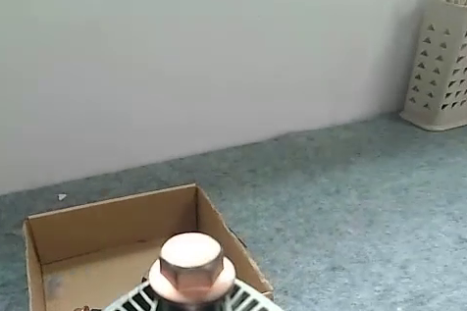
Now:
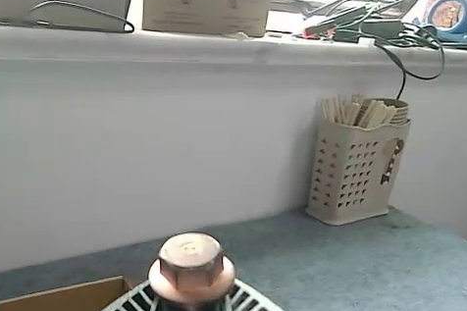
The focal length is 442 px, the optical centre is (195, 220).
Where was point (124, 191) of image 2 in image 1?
[196, 94]
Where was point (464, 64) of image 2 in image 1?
out of view
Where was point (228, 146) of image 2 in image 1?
[314, 37]
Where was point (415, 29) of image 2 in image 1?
out of view
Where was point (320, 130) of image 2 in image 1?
[426, 14]
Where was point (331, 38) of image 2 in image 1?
out of view
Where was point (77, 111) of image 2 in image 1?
out of view
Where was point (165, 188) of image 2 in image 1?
[241, 90]
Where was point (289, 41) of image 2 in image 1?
out of view
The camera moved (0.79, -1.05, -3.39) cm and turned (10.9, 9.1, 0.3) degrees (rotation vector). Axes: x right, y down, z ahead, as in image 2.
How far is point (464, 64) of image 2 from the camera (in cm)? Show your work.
In image 1: out of view, so can't triangulate
Depth by eye ≈ 76.7 cm
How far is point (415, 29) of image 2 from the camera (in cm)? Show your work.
In image 1: out of view, so can't triangulate
Depth by eye ≈ 70.4 cm
